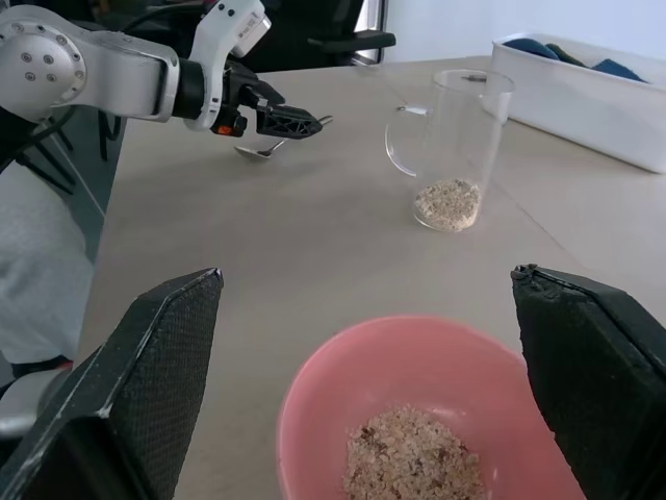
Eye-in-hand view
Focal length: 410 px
Between the surface at (x=210, y=215) and the surface at (x=118, y=198), the distance is 10.0 centimeters.
The surface at (x=297, y=484) appears at a camera distance of 15.7 centimeters.
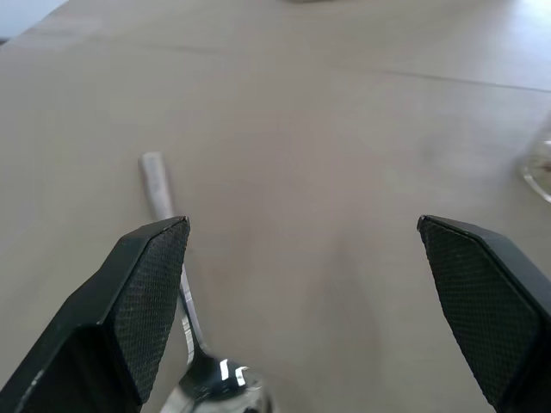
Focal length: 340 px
Between the spoon @ (x=186, y=327) and the surface at (x=513, y=275), the distance is 10.3 centimeters.
The surface at (x=160, y=265) appears at a camera distance of 7.8 centimeters.
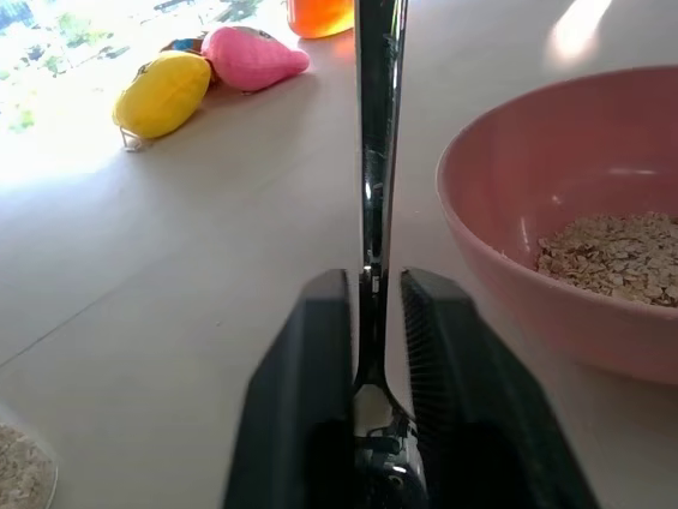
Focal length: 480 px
Between the bowl @ (x=543, y=309) and the surface at (x=141, y=347), the distance is 16.4 centimeters.
The surface at (x=489, y=166) appears at a camera distance of 18.0 centimeters.
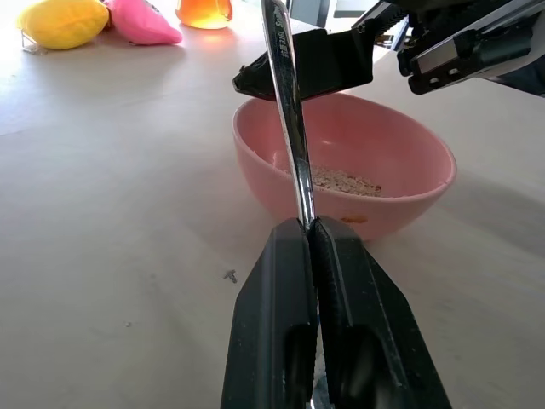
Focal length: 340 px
Between the surface at (x=222, y=252) and the single pink bowl @ (x=341, y=174), the distance is 11.2 centimeters.
The single pink bowl @ (x=341, y=174) appears at a camera distance of 25.0 centimeters.
